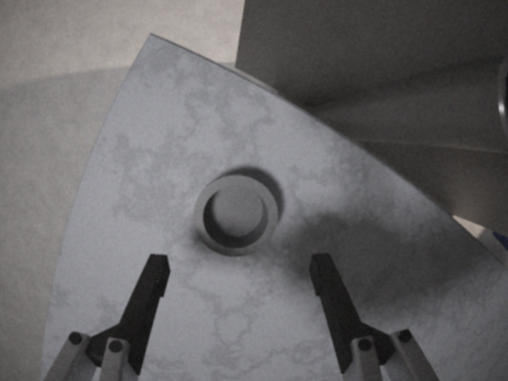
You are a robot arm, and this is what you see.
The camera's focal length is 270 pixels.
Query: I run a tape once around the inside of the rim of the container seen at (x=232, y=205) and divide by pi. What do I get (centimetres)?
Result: 3
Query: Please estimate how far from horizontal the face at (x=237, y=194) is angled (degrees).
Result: 0
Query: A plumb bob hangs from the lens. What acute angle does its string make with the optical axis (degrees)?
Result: 13
